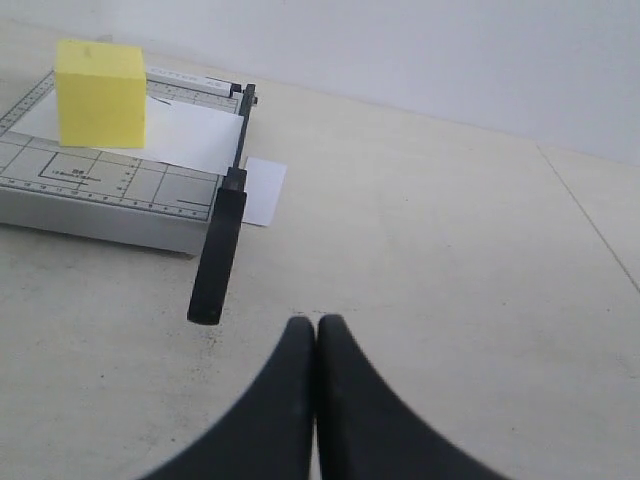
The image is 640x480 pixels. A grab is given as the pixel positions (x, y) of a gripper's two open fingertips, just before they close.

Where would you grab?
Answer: [[182, 268], [249, 279]]

